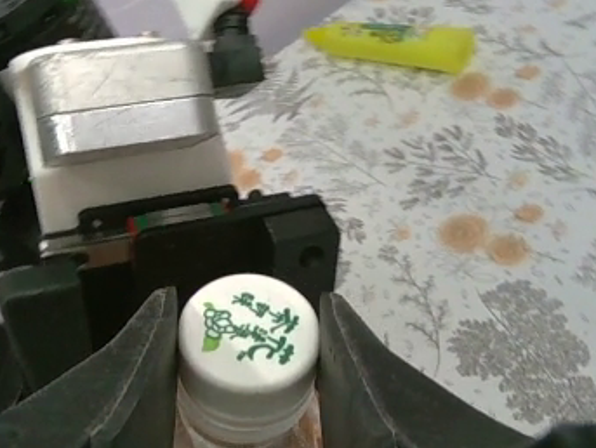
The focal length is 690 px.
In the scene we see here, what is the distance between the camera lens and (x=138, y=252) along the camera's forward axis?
197 mm

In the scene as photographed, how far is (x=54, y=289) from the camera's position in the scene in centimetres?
17.8

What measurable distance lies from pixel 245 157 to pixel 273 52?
0.20m

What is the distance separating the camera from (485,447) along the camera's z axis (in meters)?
0.03

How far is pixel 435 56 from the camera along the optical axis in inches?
27.50

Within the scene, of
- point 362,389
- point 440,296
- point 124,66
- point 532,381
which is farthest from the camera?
point 440,296

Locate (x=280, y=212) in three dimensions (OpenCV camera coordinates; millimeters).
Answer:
(-6, -3, 209)

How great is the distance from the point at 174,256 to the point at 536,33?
1.967 feet

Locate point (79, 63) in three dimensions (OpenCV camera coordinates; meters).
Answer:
(-0.050, -0.037, 0.153)

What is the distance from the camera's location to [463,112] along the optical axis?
26.17 inches

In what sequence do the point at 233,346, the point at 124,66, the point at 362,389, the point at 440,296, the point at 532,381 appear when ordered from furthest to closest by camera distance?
the point at 440,296 > the point at 532,381 > the point at 124,66 > the point at 233,346 > the point at 362,389

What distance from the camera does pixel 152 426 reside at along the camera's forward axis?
0.248 ft

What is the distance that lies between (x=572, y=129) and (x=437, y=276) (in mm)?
184

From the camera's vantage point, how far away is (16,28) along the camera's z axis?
0.702 feet

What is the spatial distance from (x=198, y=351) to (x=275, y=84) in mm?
722

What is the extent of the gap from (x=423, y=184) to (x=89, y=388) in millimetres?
562

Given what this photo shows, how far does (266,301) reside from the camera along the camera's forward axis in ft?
0.42

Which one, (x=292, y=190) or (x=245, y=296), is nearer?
(x=245, y=296)

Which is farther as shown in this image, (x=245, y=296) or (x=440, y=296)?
(x=440, y=296)

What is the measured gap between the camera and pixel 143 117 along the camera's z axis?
157 mm

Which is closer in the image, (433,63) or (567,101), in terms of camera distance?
(567,101)

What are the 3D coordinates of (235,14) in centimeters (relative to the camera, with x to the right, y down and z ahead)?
(-1.6, -5.4, 17.5)
